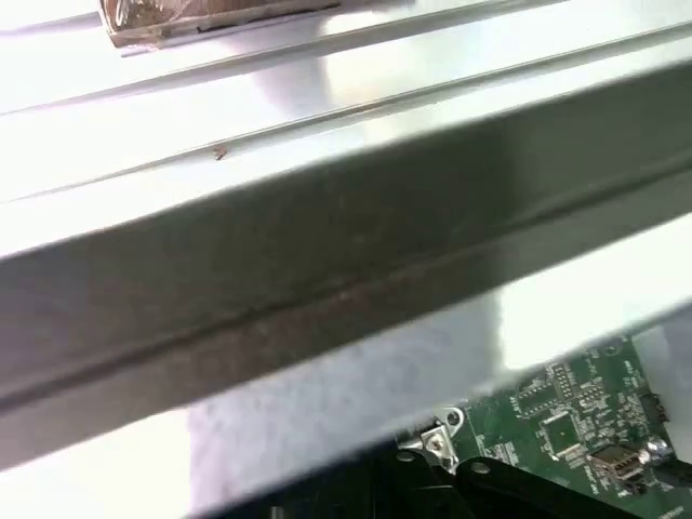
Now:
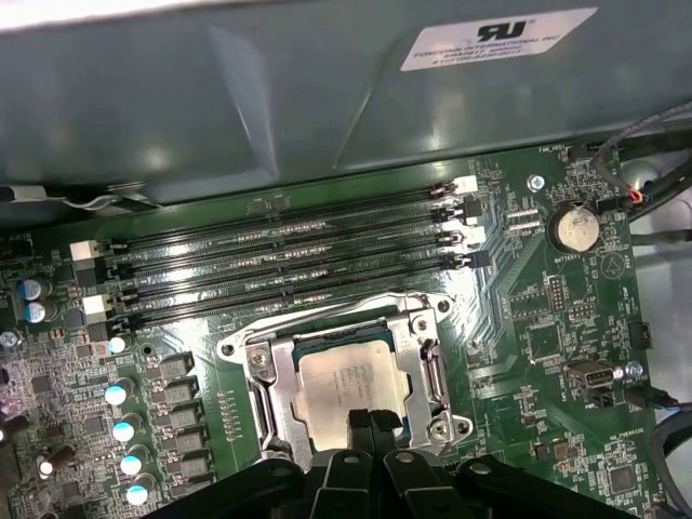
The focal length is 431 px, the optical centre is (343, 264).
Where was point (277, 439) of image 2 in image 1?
out of view
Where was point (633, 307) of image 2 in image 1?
[639, 380]
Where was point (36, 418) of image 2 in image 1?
out of view
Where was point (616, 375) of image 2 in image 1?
[643, 459]
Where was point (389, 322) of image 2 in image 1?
hidden
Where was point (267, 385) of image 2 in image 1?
out of view
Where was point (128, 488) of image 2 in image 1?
out of view
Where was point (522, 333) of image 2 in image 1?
[538, 429]
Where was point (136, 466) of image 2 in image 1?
out of view
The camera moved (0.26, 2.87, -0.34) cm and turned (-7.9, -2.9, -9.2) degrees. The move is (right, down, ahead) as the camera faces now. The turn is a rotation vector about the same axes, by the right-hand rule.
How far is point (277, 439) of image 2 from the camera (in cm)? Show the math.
Match in image 1: out of view, so can't triangulate
Estimated depth ≈ 17.9 cm
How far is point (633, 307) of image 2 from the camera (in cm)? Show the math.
Match in image 1: (639, 380)
Lens distortion: small
Without the rotation = (639, 380) rotated by (7.9, 2.9, 9.2) degrees = (643, 368)
Parallax in y = 368 - 307 = 61 px
Pixels from centre = 368 - 264 = 104 px
Depth = (focal length · move down - pixels from centre · move ahead) / parallax = (431 · 2.87 - 104 · (-0.34)) / 61 = (1236.97 - (-35.36)) / 61 = 1272.33 / 61 = 20.9 cm
